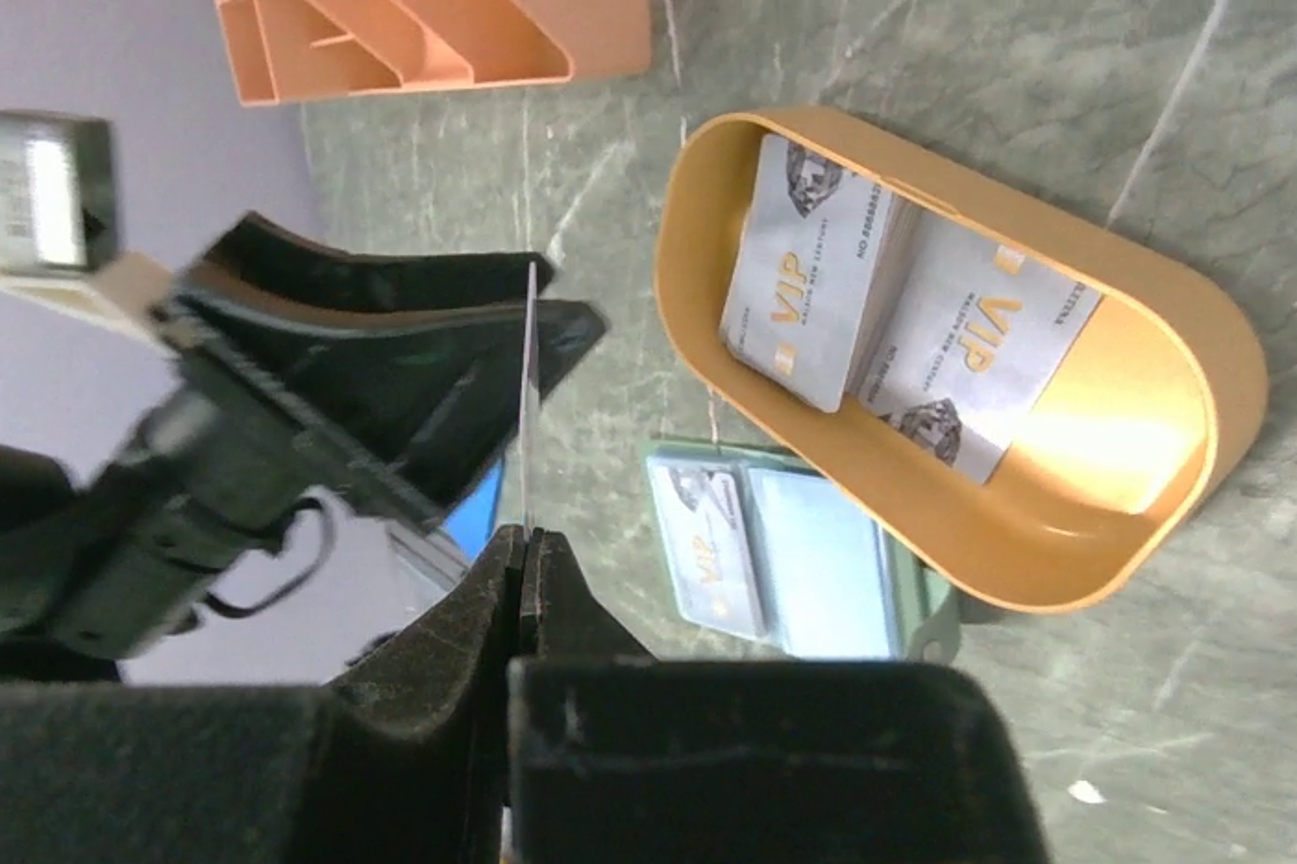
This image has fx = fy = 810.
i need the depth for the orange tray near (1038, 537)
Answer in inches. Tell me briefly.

From the viewpoint of this photo, the orange tray near (1038, 537) is 10.1 inches away.

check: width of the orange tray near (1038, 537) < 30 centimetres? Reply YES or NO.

YES.

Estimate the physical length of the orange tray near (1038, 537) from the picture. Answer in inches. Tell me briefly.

The estimated length of the orange tray near (1038, 537) is 7.5 inches.

